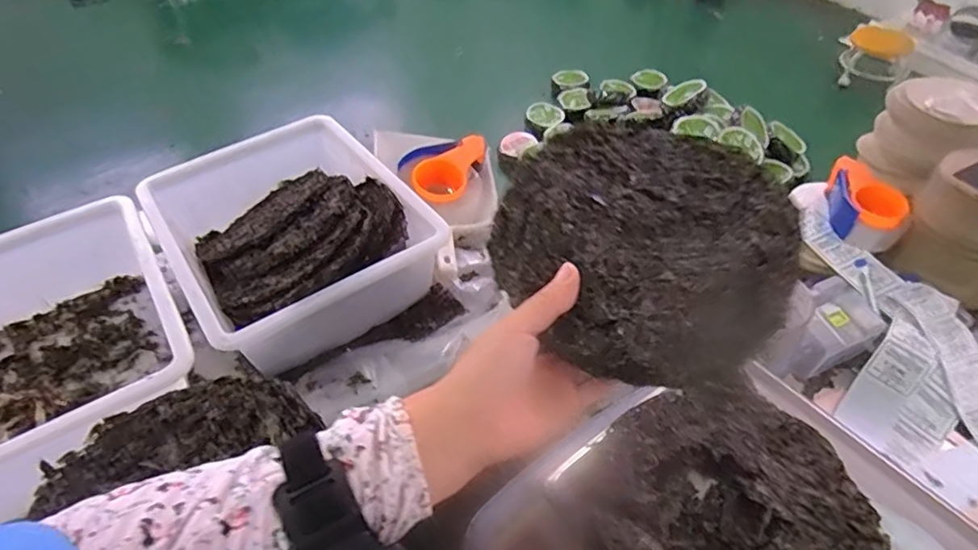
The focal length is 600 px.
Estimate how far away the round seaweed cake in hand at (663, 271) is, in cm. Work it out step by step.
Edges: (489, 253), (799, 253)
Actual size ≈ 20.4 cm
Apparent size = 799 - 489 = 310 px
Distance from the camera = focal length · actual size / apparent size = 600 · 20.4 / 310 = 39.5 cm
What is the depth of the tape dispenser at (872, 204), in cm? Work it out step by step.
Edges: (828, 178), (903, 233)
Actual size ≈ 15.0 cm
Apparent size = √((903 - 828)² + (233 - 178)²) = 93 px
Distance from the camera = focal length · actual size / apparent size = 600 · 15.0 / 93 = 96.8 cm
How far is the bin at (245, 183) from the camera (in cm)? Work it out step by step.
Edges: (203, 331), (442, 218)
Actual size ≈ 34.3 cm
Apparent size = √((442 - 203)² + (331 - 218)²) = 264 px
Distance from the camera = focal length · actual size / apparent size = 600 · 34.3 / 264 = 78.0 cm
